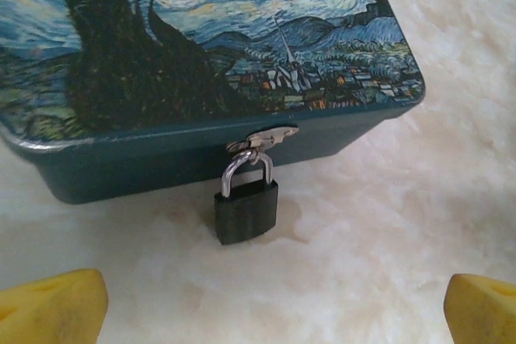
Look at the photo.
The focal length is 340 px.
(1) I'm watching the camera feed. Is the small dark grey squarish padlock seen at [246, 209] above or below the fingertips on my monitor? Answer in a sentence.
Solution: The small dark grey squarish padlock seen at [246, 209] appears above the fingertips in the picture.
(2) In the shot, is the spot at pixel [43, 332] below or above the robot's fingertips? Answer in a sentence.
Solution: The spot at pixel [43, 332] appears below the robot's fingertips in the shot.
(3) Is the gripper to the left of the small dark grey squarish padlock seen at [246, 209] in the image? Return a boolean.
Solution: false
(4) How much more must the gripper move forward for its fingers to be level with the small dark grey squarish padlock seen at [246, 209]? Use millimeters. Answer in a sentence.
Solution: To be level with the small dark grey squarish padlock seen at [246, 209], the gripper must still advance 67 millimeters.
